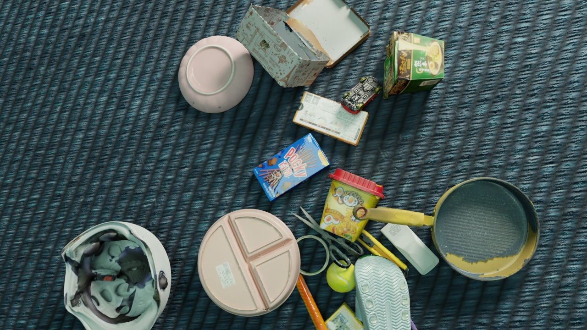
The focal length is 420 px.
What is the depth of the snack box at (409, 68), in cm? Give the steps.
Opposite edges: (397, 31), (397, 94)
Real span across the view ≈ 13.2 cm
Span in the image = 94 − 31 = 63 px
Distance from the camera = focal length × real span / span in the image = 420 × 13.2 / 63 = 88.0 cm
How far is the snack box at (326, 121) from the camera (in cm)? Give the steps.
Opposite edges: (299, 105), (363, 129)
Real span across the view ≈ 15.2 cm
Span in the image = √((363 − 299)² + (129 − 105)²) = 68 px
Distance from the camera = focal length × real span / span in the image = 420 × 15.2 / 68 = 93.9 cm
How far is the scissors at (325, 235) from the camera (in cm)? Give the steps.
Opposite edges: (293, 214), (359, 257)
Real span across the view ≈ 16.6 cm
Span in the image = √((359 − 293)² + (257 − 214)²) = 79 px
Distance from the camera = focal length × real span / span in the image = 420 × 16.6 / 79 = 88.3 cm
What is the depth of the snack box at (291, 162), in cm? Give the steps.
Opposite edges: (260, 185), (320, 148)
Real span across the view ≈ 15.7 cm
Span in the image = √((320 − 260)² + (185 − 148)²) = 70 px
Distance from the camera = focal length × real span / span in the image = 420 × 15.7 / 70 = 94.2 cm
